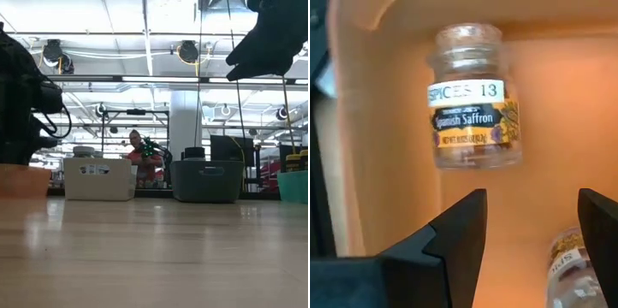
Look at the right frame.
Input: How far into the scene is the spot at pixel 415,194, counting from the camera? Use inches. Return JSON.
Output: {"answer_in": 6.2}
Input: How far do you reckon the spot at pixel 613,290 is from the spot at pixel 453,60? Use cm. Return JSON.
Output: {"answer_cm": 10.1}
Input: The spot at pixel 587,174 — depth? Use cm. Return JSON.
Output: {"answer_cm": 14.0}
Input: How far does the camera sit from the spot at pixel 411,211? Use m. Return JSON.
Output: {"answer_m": 0.153}
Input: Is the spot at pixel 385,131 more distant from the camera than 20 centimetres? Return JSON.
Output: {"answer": false}
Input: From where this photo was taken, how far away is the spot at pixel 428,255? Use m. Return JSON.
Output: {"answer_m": 0.060}
